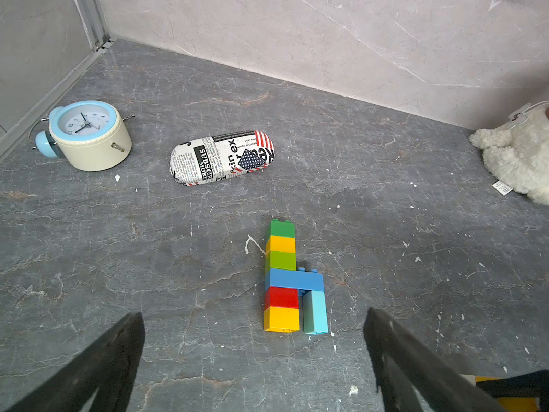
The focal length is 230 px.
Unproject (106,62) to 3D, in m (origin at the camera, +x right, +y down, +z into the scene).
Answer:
(-0.328, -0.261, 0.410)

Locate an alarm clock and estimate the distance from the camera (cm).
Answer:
[86, 135], 26.3 cm

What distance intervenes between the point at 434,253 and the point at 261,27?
0.498 meters

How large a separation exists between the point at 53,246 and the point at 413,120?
697mm

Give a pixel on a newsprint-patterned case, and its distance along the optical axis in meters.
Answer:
(222, 157), 0.322 meters

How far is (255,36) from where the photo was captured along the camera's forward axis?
47.1 centimetres

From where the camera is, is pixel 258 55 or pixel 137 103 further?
pixel 258 55

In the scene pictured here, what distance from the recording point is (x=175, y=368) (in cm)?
22.6

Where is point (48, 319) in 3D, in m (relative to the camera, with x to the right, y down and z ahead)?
(-0.227, 0.107, 0.215)

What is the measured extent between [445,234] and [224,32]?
546 mm

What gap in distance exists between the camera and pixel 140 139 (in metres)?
0.345

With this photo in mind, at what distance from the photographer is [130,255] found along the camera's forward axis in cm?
26.2

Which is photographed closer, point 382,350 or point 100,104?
point 382,350

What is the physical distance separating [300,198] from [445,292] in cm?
23.5

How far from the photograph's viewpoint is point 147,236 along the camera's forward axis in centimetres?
27.8

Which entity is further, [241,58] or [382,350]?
[241,58]

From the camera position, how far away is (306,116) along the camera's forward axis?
0.471 metres

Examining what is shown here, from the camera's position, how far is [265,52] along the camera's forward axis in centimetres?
49.3

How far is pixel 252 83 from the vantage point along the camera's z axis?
19.14 inches
